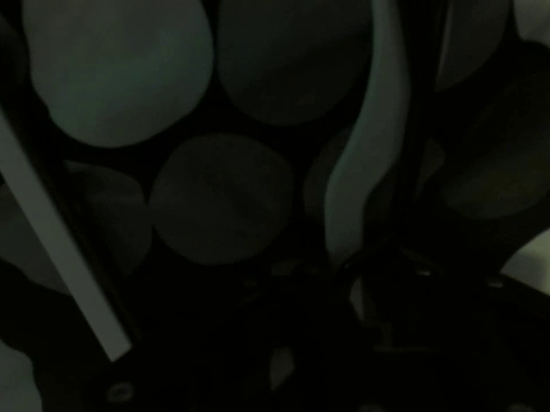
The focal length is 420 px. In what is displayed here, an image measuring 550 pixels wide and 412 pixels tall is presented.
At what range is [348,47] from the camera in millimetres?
137

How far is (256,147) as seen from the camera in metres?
0.144

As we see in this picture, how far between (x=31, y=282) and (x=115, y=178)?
0.175ft

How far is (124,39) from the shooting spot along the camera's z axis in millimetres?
129

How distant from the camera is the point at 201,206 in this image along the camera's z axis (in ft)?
0.485

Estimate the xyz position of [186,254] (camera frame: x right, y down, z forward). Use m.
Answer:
(-0.032, 0.018, 0.153)

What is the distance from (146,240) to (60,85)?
0.058 m

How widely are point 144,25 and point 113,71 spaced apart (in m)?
0.017

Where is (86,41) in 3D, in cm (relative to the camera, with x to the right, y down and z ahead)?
(-5.8, -5.1, 12.9)

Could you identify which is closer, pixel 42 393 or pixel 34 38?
pixel 34 38

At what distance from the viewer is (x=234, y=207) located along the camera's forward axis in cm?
14.9

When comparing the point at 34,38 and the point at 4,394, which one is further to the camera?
the point at 4,394

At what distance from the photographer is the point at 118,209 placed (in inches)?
5.75

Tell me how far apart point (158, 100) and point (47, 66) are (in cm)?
3.5

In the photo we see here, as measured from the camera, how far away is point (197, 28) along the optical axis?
131mm

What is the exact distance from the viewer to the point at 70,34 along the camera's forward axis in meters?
0.128
